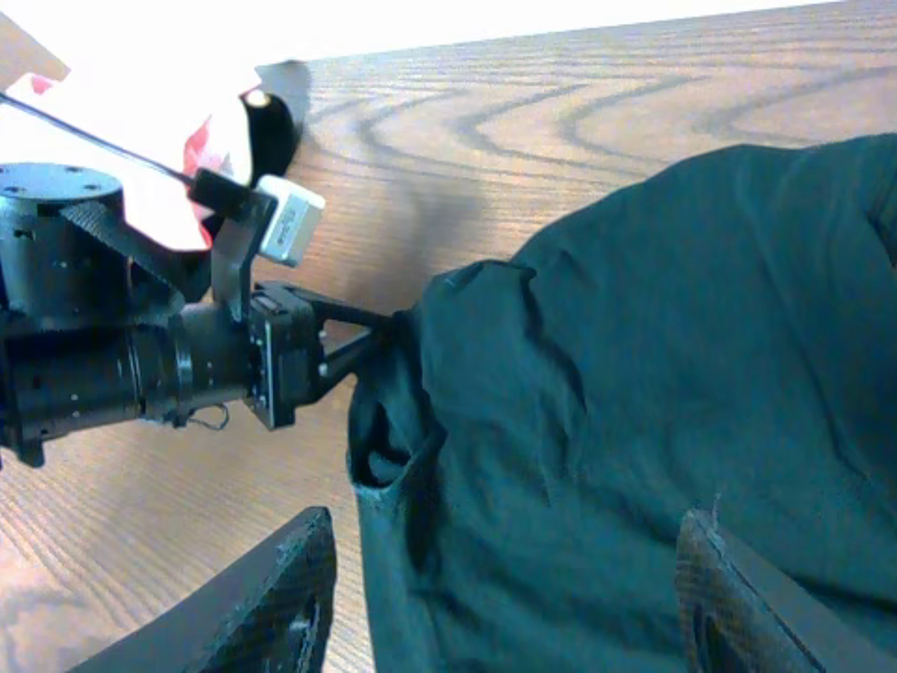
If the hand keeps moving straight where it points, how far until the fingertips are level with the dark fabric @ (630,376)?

approx. 22 centimeters

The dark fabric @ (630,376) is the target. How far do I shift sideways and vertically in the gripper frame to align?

right: 7 centimeters, then down: 9 centimeters

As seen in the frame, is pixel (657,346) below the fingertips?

no

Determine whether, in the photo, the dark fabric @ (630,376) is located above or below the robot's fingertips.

above

